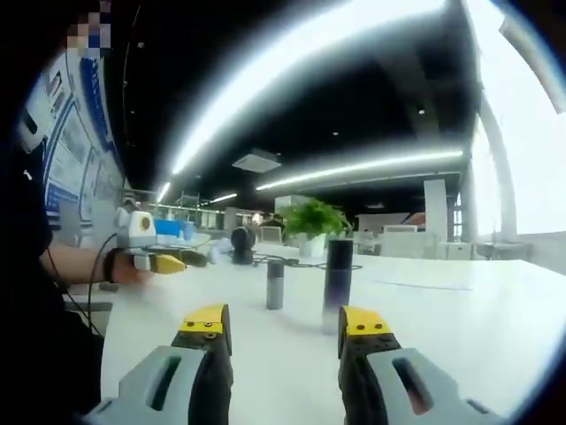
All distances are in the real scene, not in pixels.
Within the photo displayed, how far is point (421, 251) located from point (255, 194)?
15.047 feet

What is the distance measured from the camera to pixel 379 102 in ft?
6.483

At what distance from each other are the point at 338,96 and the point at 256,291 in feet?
8.282

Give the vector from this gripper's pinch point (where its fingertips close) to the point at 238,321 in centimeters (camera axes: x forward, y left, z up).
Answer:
(10.2, 8.6, -9.1)

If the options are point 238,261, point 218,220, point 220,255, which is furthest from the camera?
point 218,220

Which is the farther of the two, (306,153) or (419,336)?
(306,153)

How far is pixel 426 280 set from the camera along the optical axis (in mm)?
409

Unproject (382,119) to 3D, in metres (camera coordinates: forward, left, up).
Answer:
(2.316, -1.388, 1.490)

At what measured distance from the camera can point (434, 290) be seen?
12.42 inches

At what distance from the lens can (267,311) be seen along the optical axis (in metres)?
0.277

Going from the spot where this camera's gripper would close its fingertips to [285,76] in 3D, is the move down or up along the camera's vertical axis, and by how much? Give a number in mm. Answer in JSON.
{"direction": "up", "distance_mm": 1745}

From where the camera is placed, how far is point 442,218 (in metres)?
3.529

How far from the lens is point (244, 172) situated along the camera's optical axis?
4615 mm

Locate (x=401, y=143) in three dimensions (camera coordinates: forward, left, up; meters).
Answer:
(2.767, -2.006, 1.344)

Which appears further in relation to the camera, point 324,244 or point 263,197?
point 263,197

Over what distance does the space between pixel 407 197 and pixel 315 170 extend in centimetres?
265.3

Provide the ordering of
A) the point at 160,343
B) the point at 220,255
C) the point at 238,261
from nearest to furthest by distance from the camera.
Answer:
the point at 160,343
the point at 238,261
the point at 220,255

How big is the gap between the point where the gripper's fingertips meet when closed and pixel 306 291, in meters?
0.282

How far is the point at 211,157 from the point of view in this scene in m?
3.800

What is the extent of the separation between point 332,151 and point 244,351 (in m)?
3.704

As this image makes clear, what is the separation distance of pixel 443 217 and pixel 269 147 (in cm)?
442.8

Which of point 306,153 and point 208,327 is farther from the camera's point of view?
point 306,153

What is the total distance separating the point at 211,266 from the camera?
576mm

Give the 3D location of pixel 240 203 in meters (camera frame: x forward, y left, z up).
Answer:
(5.227, 1.427, 0.430)

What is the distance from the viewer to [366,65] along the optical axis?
1.423 metres

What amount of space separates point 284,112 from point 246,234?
2440 mm

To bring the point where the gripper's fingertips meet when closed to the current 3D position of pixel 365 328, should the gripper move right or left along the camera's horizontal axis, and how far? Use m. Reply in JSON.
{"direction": "right", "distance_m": 0.026}
